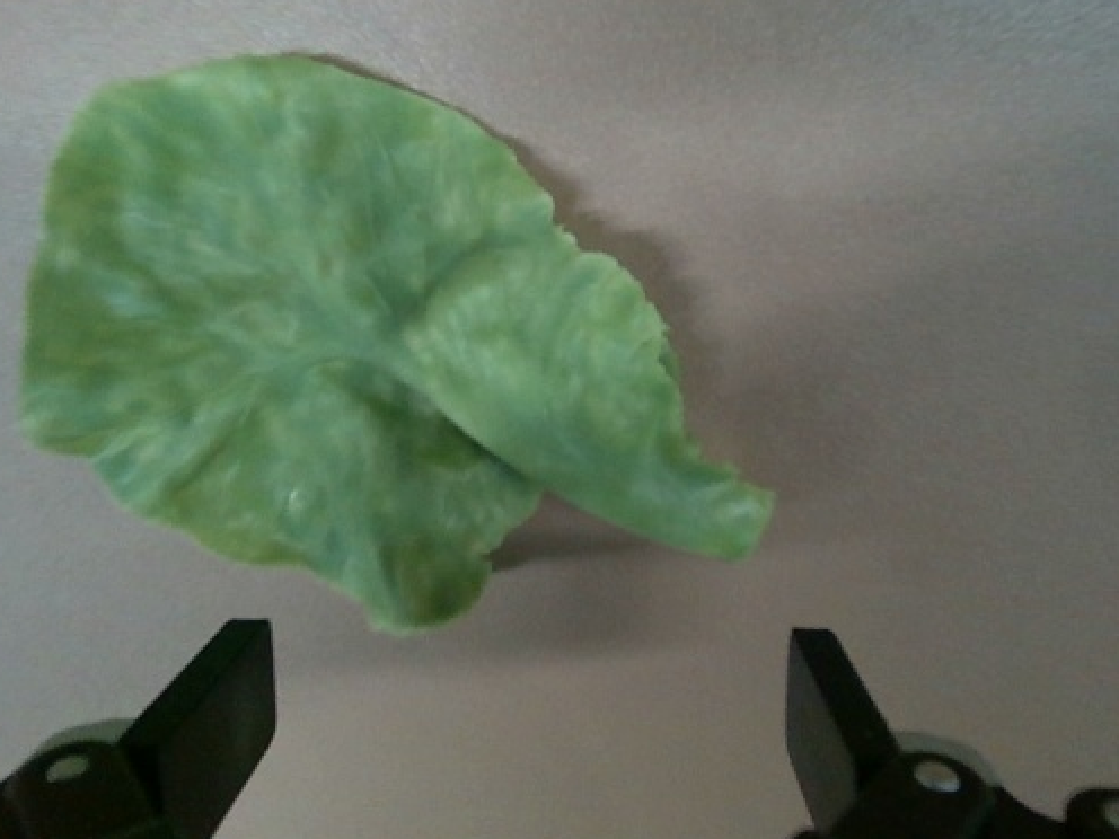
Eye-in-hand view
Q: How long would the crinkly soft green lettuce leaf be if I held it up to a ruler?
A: 0.148 m or so.
